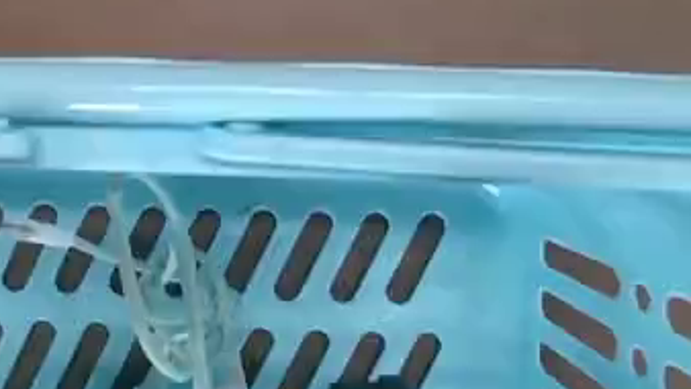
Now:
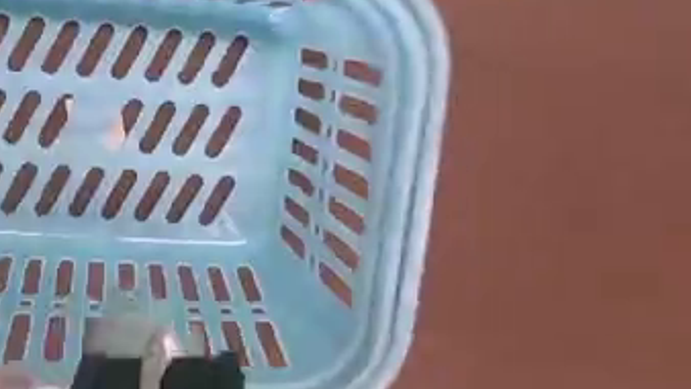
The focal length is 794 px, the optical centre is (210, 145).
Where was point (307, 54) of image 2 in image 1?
[563, 255]
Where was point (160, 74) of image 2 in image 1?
[300, 287]
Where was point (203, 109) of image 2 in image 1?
[375, 341]
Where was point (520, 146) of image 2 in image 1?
out of view
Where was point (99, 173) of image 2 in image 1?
out of view
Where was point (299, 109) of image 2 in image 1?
[550, 350]
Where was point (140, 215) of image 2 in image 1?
out of view
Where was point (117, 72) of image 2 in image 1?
[229, 287]
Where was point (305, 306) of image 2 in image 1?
out of view
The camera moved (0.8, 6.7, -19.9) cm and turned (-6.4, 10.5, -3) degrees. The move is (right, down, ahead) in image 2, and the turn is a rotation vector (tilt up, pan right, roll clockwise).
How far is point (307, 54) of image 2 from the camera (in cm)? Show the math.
In image 1: (563, 255)
Lens distortion: small
With the camera's turn undone = (563, 255) rotated by (6.4, -10.5, 3) degrees = (394, 175)
Disparity in y = 175 − 54 = 121 px
Pixels from centre = 175 − 145 = 30 px
Depth = (focal length × move down − pixels from centre × move ahead) ÷ disparity = (794 × 6.7 − 30 × (-19.9)) ÷ 121 = (5319.8 − (-597)) ÷ 121 = 5916.8 ÷ 121 = 48.9 cm
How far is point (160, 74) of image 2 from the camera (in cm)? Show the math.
In image 1: (300, 287)
Lens distortion: small
With the camera's turn undone = (300, 287) rotated by (6.4, -10.5, 3) degrees = (149, 197)
Disparity in y = 197 − 74 = 123 px
Pixels from centre = 197 − 145 = 52 px
Depth = (focal length × move down − pixels from centre × move ahead) ÷ disparity = (794 × 6.7 − 52 × (-19.9)) ÷ 123 = (5319.8 − (-1034.8)) ÷ 123 = 6354.6 ÷ 123 = 51.7 cm
